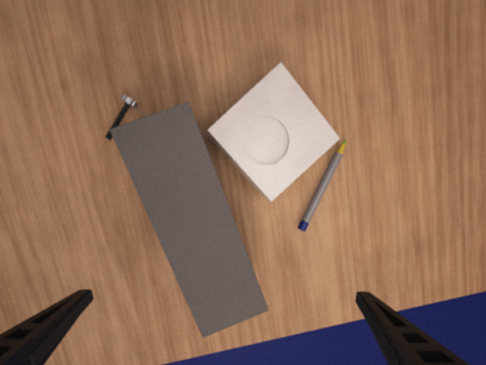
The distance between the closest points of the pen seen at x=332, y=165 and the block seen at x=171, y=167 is 5.7 cm.
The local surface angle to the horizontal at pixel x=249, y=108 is 0°.
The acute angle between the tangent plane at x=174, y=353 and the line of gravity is 90°.
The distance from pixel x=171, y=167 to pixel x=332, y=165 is 15.6 cm.
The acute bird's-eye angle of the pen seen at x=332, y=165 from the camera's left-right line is 65°.
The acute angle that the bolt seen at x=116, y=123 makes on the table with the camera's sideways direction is 58°.
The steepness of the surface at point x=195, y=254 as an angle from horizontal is 0°.
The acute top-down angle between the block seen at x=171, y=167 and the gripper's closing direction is 70°.
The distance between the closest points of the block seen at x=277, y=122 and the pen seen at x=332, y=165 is 1.7 cm.
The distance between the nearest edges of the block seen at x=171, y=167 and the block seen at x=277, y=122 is 0.5 cm.
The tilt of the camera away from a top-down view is 7°.
